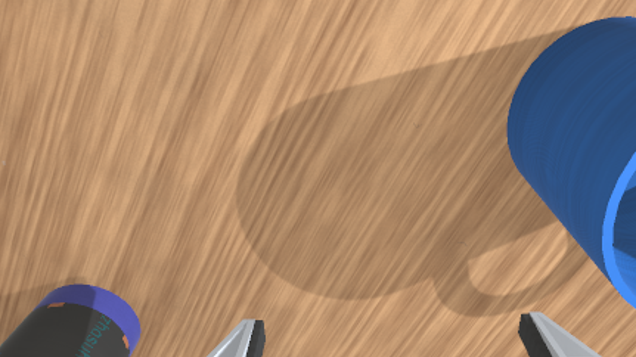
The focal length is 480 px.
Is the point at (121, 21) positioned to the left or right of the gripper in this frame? Left
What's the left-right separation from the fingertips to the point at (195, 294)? Left 90mm
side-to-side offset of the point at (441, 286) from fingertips Right 38mm
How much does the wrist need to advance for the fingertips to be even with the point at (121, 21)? 113mm
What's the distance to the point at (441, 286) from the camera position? 252mm
